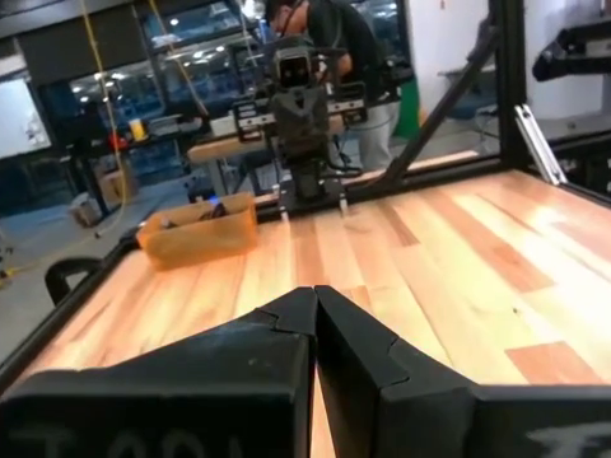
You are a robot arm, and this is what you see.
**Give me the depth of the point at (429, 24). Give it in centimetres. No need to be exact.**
~400 centimetres

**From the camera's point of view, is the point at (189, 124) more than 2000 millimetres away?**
yes

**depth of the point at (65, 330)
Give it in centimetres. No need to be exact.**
~52 centimetres

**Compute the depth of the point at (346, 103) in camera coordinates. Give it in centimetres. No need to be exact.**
~58 centimetres

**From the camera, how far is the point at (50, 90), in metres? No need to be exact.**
~4.11 metres

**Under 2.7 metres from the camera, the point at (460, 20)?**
no

